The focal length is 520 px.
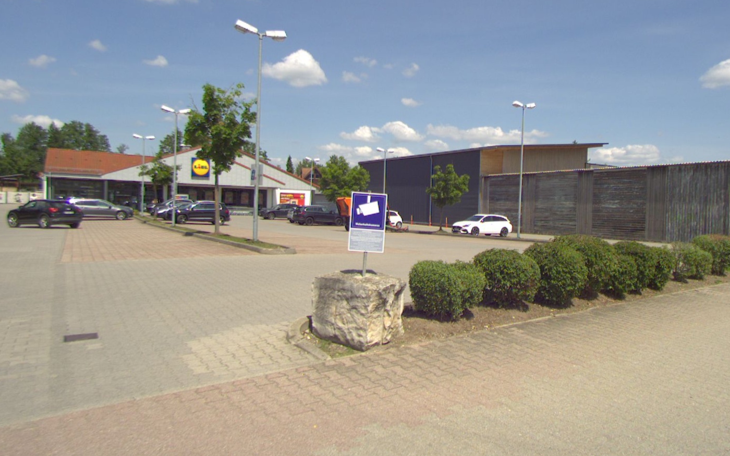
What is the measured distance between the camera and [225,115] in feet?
63.7

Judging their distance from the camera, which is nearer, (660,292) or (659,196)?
(660,292)

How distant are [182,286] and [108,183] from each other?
53.8 m

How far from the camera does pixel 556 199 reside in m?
40.1

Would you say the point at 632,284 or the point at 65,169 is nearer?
the point at 632,284

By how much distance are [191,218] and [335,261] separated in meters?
27.5

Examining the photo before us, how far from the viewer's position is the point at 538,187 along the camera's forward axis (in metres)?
41.6

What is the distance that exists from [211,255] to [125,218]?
30.2 metres

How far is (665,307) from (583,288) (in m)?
1.21

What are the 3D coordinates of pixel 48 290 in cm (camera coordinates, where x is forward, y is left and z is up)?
(820, 479, -91)

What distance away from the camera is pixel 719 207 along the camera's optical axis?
2954 cm

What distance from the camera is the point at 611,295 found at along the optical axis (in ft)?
27.0

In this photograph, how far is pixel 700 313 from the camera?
7345 mm

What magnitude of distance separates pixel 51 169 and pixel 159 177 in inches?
970

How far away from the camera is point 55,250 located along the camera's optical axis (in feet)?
47.9

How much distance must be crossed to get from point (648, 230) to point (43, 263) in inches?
1335

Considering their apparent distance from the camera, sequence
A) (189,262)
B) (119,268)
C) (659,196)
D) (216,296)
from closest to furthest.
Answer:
(216,296), (119,268), (189,262), (659,196)

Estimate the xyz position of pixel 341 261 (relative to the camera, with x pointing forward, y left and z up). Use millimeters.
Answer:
(12534, 538, -766)

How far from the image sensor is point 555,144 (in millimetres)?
49366

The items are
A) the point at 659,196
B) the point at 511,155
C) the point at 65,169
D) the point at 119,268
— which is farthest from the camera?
the point at 65,169

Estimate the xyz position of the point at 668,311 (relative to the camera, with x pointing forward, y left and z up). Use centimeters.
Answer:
(739, -446, -119)

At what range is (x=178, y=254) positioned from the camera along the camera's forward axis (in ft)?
43.6

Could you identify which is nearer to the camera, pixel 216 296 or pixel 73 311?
pixel 73 311
